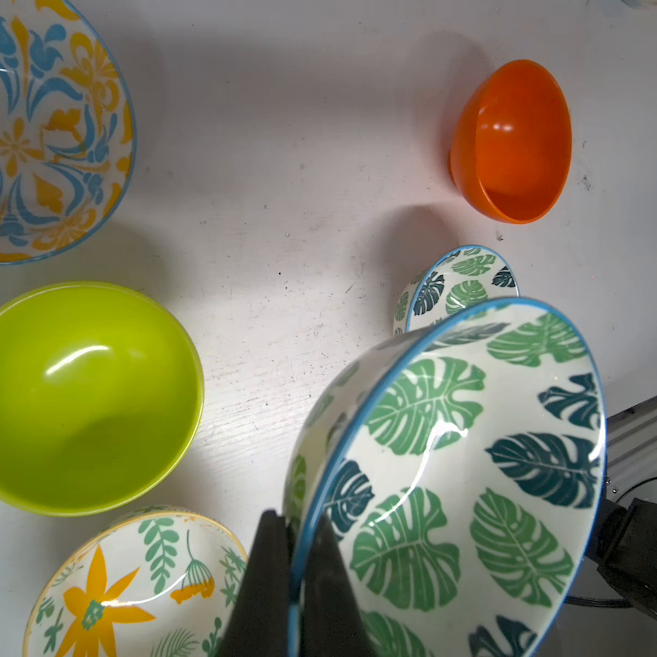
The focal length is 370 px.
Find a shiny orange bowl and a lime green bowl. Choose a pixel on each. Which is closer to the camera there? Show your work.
Shiny orange bowl: pixel (511, 147), depth ≈ 31.8 cm
Lime green bowl: pixel (76, 381), depth ≈ 22.0 cm
Comparison: 22.0 < 31.8
Closer to the camera: lime green bowl
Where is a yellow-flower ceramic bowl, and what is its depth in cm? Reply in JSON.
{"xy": [142, 594], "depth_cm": 25.6}
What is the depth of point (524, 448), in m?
0.144
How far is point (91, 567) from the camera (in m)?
0.236
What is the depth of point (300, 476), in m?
0.086
